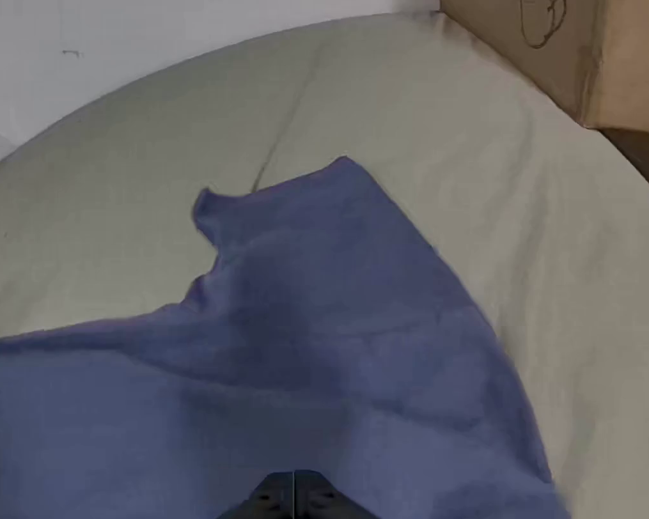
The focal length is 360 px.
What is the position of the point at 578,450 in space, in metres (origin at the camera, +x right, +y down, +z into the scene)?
(0.158, 0.105, 0.164)

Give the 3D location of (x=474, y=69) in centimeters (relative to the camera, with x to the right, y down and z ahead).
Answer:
(23.0, -29.7, 48.9)

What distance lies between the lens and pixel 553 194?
299mm

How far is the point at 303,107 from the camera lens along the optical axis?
1.520 ft

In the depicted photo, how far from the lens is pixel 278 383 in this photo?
0.227 m

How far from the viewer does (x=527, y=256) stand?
10.18 inches

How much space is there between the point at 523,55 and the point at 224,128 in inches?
18.42

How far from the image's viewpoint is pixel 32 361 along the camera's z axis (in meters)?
0.271

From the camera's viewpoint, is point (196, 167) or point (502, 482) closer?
point (502, 482)

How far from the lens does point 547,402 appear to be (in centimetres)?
18.7

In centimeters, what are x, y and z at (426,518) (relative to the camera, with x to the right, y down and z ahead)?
(6.2, 14.2, 16.5)

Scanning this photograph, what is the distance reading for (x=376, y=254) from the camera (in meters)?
0.279

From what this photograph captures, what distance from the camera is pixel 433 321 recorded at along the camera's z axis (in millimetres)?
231

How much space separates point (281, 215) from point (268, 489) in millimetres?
262

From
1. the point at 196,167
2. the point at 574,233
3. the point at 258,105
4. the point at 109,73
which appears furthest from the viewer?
the point at 109,73

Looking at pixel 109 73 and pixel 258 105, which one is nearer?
pixel 258 105

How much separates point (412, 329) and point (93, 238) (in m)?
0.369

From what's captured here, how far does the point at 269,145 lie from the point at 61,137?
662mm

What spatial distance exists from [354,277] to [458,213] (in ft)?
0.356

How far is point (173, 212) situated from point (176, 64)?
2.151 ft

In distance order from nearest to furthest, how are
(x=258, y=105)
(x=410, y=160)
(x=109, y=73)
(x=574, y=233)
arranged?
(x=574, y=233) < (x=410, y=160) < (x=258, y=105) < (x=109, y=73)

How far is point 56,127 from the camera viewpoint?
79.4 cm

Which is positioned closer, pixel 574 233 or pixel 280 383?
pixel 280 383
